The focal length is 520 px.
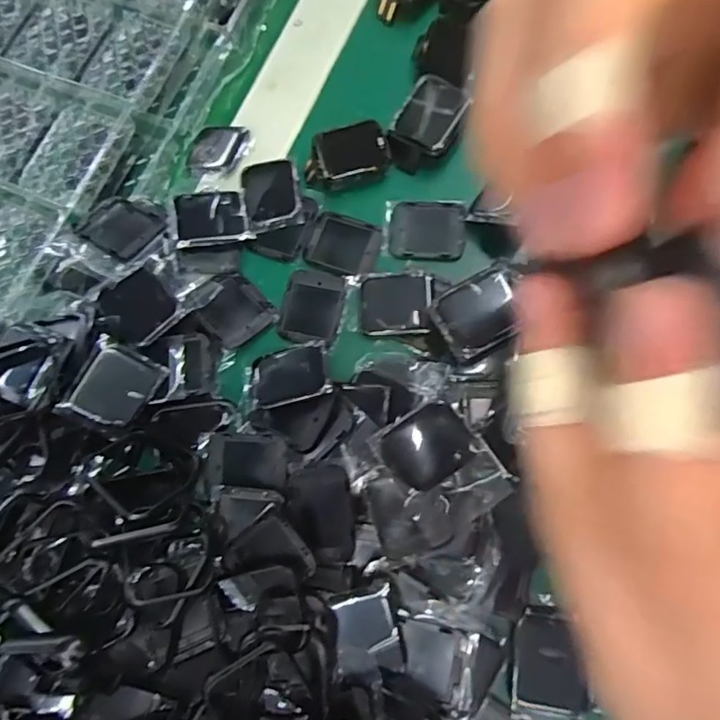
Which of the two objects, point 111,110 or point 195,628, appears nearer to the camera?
point 195,628

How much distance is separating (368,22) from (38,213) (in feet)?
0.744

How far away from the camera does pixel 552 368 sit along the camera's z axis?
0.334 ft

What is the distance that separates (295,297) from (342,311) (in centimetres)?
2.6

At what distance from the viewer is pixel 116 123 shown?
302mm

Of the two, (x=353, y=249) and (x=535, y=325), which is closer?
(x=535, y=325)

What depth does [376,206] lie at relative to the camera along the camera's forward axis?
291 millimetres

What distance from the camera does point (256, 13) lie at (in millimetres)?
335

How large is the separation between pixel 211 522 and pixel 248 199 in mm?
174

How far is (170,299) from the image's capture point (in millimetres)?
264

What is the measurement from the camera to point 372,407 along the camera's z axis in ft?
0.816

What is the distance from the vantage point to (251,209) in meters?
0.290

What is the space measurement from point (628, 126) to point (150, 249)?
0.244 m

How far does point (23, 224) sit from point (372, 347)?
0.689ft

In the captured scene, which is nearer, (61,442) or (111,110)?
(61,442)

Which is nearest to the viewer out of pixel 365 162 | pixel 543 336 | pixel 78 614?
pixel 543 336

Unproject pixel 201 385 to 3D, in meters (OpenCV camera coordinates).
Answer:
(-0.080, 0.013, 0.265)

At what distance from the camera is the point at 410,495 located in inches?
9.16

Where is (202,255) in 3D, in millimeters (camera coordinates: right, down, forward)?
(-85, -56, 281)

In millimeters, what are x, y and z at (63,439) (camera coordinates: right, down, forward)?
(-141, 38, 248)

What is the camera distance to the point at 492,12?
10.2cm

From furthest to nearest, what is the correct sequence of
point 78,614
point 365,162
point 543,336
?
1. point 365,162
2. point 78,614
3. point 543,336

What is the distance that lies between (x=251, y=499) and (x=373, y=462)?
0.059 metres
